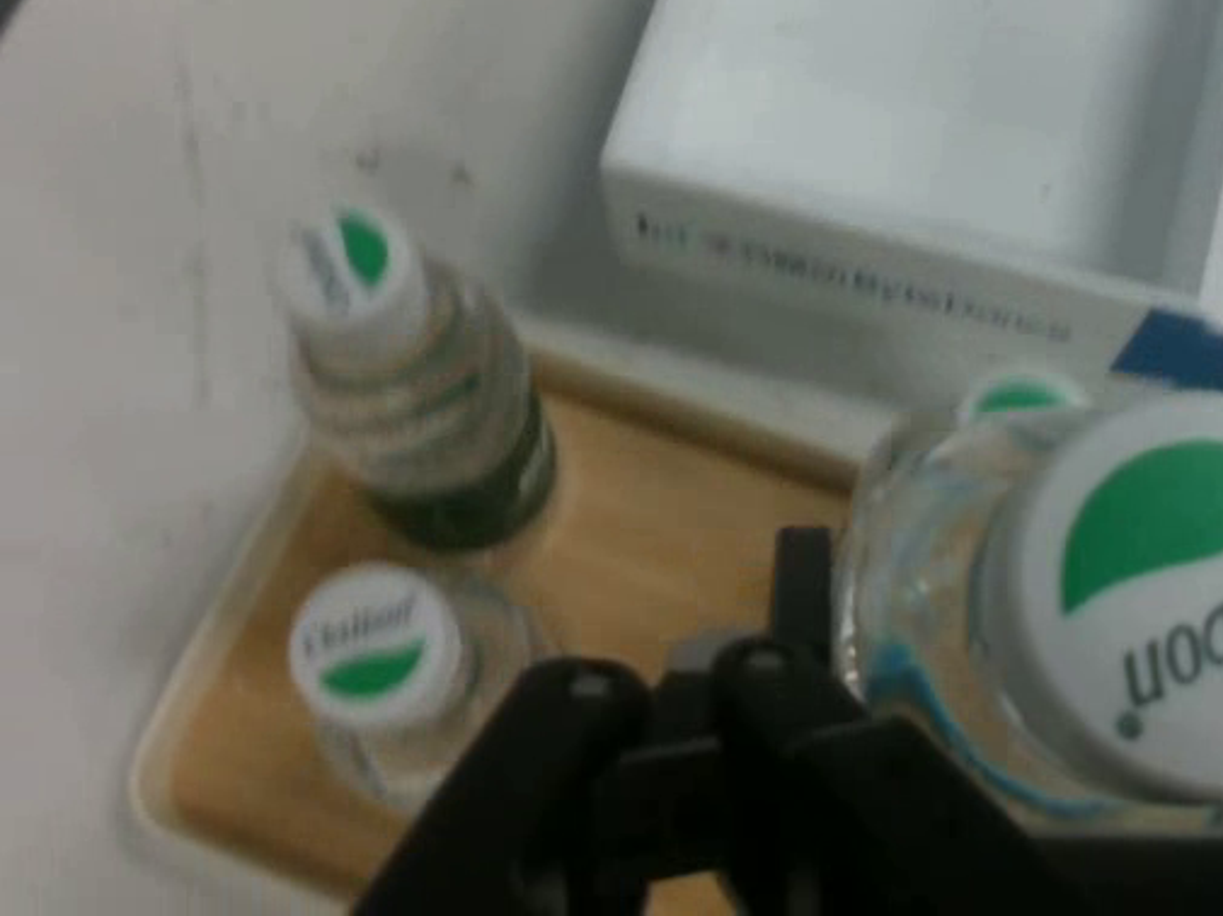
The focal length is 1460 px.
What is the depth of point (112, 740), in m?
0.463
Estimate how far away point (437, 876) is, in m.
0.106
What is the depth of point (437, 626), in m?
0.295
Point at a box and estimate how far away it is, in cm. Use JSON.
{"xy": [1127, 93], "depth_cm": 55.5}
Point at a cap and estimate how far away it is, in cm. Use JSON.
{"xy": [1197, 590], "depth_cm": 12.0}
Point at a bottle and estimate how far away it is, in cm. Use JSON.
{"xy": [412, 381], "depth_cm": 35.1}
